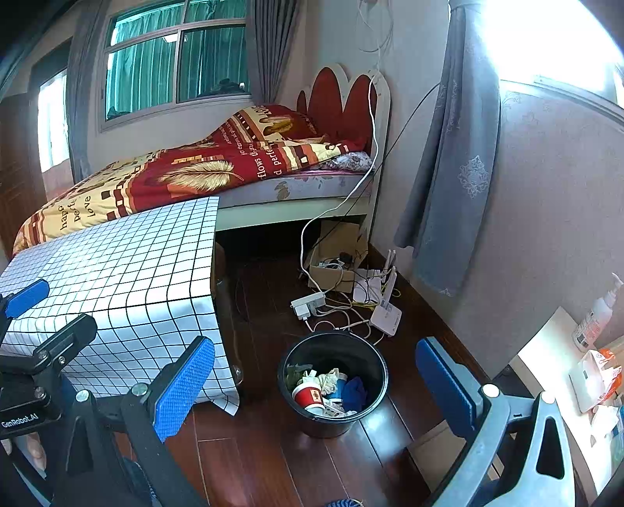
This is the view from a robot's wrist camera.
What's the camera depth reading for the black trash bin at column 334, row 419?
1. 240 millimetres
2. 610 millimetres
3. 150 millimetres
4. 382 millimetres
4.
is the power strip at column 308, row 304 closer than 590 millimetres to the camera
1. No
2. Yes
1.
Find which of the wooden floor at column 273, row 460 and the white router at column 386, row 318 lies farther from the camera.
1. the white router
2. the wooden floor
1.
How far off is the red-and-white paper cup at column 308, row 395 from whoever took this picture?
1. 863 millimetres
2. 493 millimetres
2.
